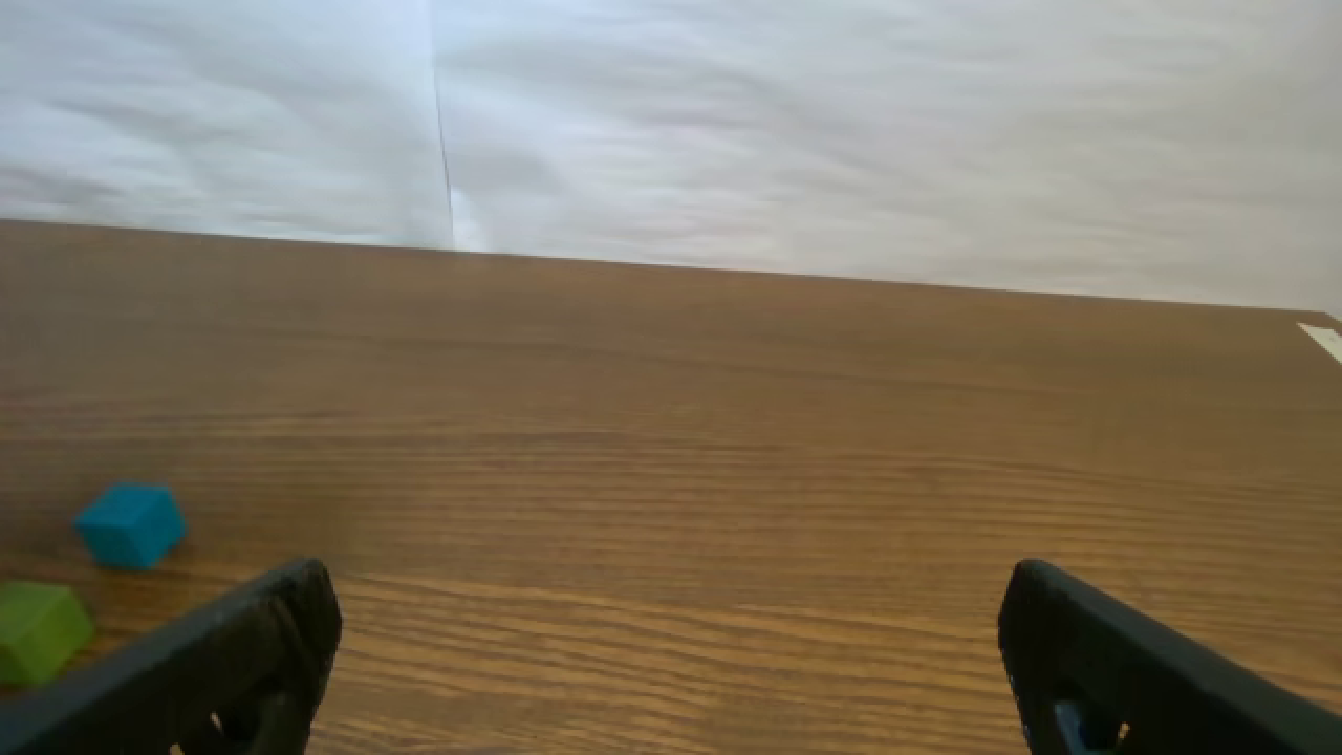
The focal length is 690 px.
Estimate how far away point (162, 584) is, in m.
0.306
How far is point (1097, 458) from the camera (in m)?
0.418
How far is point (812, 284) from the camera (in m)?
0.615
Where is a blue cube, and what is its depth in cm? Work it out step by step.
Location: (133, 527)
Edges: (107, 491), (158, 559)
Size in pixels = sqrt((158 - 107)**2 + (559 - 491)**2) = 85 px
Actual size ~ 3.8 cm
Distance from the camera = focal length * actual size / size in pixels = 690 * 3.8 / 85 = 30.8 cm
